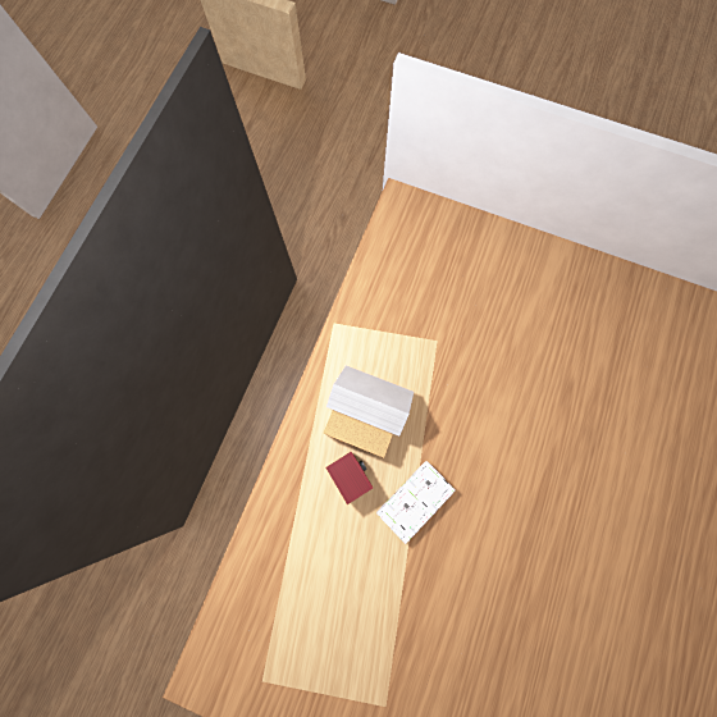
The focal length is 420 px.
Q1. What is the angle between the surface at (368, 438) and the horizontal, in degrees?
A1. 0 degrees

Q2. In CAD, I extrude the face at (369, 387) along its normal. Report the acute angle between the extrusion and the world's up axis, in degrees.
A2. 52 degrees

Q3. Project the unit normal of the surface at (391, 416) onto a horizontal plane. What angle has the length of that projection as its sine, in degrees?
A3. 38 degrees

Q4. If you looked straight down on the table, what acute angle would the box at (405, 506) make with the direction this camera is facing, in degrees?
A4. 46 degrees

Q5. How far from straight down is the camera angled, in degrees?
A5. 13 degrees

